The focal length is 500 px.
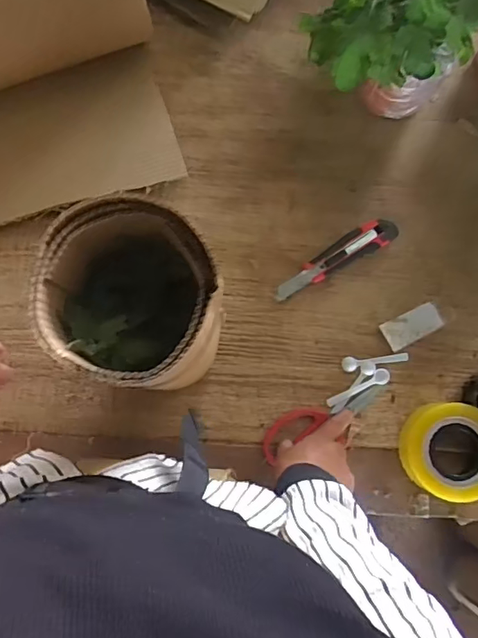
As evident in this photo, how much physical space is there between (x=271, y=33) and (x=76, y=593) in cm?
74.4

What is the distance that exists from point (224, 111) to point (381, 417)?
487 millimetres

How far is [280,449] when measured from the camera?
2.146 ft

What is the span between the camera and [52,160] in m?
0.713

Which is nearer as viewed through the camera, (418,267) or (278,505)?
(278,505)

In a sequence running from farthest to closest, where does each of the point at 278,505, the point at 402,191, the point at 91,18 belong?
the point at 402,191
the point at 91,18
the point at 278,505

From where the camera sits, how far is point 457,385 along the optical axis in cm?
69.0

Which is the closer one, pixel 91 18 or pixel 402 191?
pixel 91 18

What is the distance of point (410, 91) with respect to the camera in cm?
65.0

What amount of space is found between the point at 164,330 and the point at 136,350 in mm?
29

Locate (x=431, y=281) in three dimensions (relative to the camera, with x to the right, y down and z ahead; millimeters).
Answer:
(264, -51, 692)

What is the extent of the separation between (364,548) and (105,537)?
10.75 inches

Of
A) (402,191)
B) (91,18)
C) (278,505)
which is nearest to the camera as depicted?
(278,505)

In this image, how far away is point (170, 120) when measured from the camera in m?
0.716

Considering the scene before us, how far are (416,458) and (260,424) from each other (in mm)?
208

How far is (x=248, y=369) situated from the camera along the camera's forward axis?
27.16 inches

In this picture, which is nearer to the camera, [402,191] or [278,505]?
[278,505]

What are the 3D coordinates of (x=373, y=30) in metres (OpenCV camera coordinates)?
(0.138, -0.296, 0.516)

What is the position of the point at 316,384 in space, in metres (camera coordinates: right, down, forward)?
(0.107, 0.090, 0.693)

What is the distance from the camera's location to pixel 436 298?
0.690 m

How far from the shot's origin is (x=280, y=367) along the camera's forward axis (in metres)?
0.690

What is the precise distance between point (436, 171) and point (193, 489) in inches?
21.87

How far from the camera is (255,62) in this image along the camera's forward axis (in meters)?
0.725
